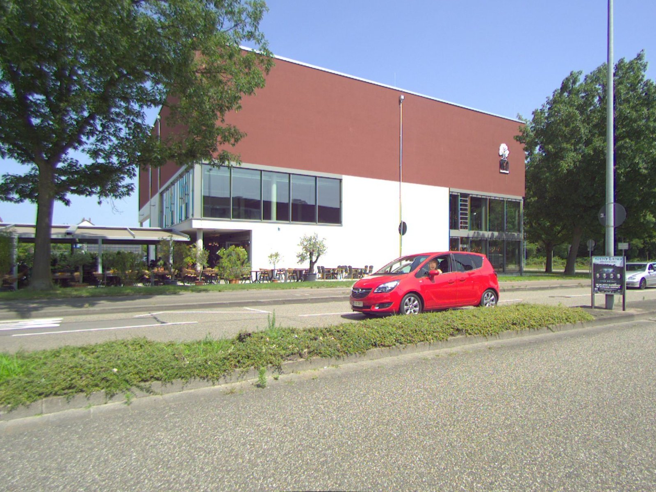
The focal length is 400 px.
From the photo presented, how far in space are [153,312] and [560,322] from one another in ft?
31.8

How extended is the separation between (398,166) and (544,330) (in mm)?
25873

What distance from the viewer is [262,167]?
26.2 meters

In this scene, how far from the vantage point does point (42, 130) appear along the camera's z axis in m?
13.0

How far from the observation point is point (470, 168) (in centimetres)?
3621

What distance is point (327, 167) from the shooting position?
1129 inches

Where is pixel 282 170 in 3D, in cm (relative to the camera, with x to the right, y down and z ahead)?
(-302, -486, 2703)

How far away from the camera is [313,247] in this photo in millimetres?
23497

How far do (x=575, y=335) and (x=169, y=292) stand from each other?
12.7 meters

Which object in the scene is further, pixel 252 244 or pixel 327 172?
pixel 327 172

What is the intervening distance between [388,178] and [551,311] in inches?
962

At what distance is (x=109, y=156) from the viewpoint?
16068 millimetres

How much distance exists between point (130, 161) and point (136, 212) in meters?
41.7

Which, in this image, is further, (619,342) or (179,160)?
(179,160)

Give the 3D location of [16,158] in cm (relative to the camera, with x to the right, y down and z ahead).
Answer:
(-1101, -297, 1419)

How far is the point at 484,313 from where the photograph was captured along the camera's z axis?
23.0ft

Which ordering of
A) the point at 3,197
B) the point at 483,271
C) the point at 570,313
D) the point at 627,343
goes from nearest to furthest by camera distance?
the point at 627,343
the point at 570,313
the point at 483,271
the point at 3,197

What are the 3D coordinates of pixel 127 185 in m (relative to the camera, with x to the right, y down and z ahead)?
(-8.37, -2.40, 16.81)

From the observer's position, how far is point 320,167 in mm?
28449

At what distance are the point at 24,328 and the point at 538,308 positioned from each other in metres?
10.1

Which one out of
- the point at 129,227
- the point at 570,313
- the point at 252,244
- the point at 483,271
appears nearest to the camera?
the point at 570,313

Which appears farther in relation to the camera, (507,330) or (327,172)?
(327,172)

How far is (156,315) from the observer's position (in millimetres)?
9750
